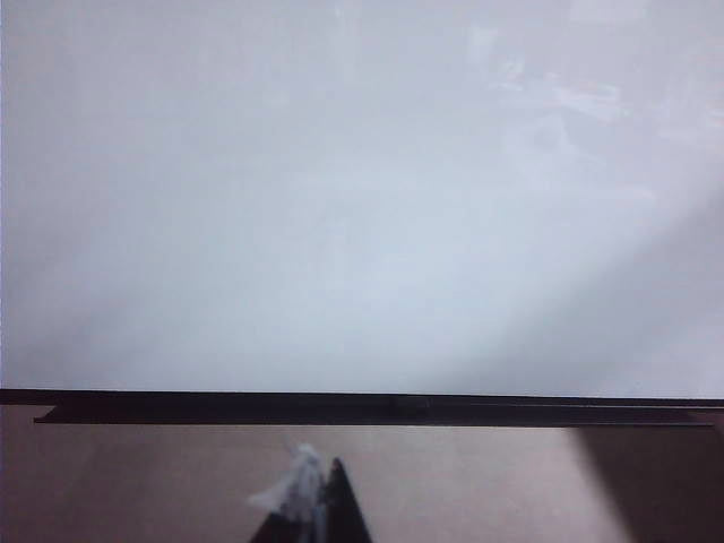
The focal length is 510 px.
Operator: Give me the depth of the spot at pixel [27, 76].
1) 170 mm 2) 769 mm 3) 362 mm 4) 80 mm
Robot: 3
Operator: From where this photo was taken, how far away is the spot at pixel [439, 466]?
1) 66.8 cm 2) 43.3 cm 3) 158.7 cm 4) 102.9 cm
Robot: 2
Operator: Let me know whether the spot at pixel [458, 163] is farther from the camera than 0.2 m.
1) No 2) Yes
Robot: 2
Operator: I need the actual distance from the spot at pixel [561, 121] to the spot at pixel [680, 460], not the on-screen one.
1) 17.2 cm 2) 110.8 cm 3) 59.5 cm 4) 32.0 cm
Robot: 4
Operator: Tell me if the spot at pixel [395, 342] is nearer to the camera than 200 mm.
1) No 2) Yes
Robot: 1
